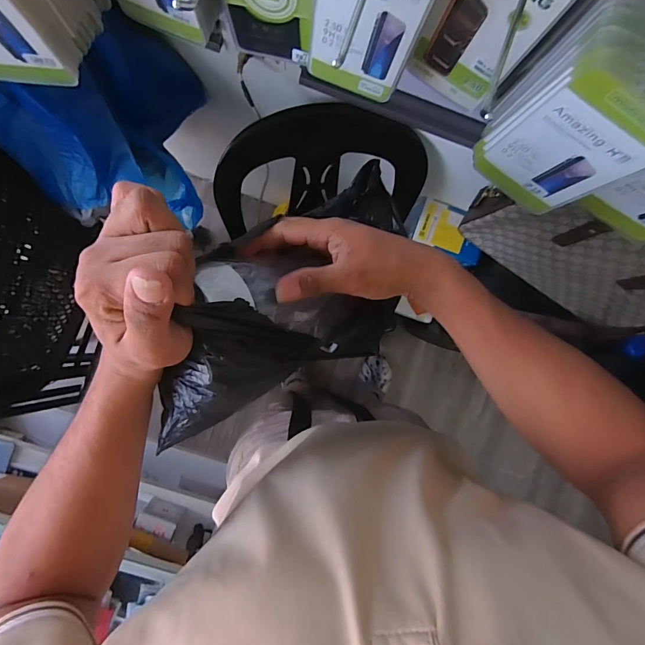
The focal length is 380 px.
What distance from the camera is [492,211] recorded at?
0.605 meters

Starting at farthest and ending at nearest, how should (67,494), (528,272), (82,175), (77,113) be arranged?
(528,272)
(82,175)
(77,113)
(67,494)

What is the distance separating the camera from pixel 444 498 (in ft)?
0.955

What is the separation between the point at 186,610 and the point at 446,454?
0.885 ft

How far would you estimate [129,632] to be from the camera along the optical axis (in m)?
0.211

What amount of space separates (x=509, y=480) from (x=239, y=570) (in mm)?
1413

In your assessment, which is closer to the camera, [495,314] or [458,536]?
[458,536]

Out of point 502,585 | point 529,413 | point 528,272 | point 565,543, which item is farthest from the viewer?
point 528,272

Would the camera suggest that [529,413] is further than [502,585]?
Yes

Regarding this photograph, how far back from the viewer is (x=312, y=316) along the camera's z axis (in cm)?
34.2

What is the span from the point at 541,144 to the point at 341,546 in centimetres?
34.5

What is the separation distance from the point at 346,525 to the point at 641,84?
33.5cm

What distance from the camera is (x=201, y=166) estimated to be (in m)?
0.781

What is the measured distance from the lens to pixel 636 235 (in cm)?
41.0

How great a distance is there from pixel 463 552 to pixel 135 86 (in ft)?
2.256

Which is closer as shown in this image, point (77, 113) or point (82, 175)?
point (77, 113)

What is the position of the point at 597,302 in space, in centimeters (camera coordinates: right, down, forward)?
(49.3, -3.9, 70.1)

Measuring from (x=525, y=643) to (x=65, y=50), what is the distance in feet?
1.715

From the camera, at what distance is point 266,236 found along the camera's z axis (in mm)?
319

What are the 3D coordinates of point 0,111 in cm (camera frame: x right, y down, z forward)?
(-43.4, -28.5, 48.0)

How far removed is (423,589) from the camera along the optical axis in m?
0.201

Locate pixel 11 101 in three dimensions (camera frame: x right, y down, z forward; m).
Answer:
(-0.411, -0.294, 0.470)

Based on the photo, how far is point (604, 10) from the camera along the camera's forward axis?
0.805ft
